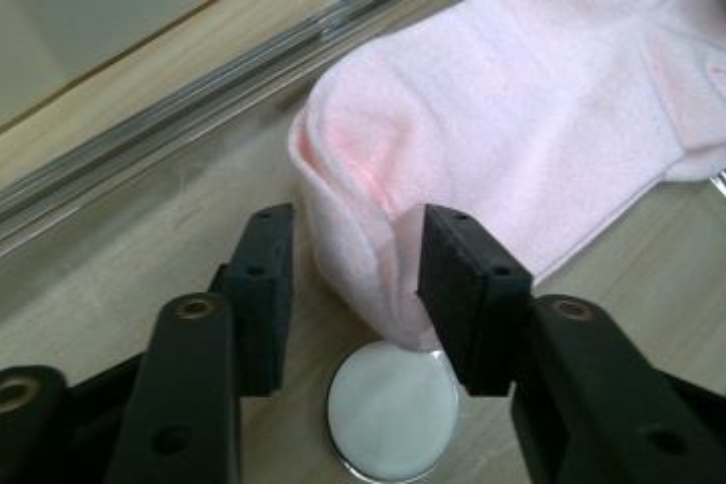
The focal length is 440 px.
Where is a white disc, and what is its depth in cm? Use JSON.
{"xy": [392, 394], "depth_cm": 11.7}
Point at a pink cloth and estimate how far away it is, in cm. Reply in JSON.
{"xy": [517, 113], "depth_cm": 12.2}
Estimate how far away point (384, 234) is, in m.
0.10
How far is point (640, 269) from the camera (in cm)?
14.4
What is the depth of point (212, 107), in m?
0.13
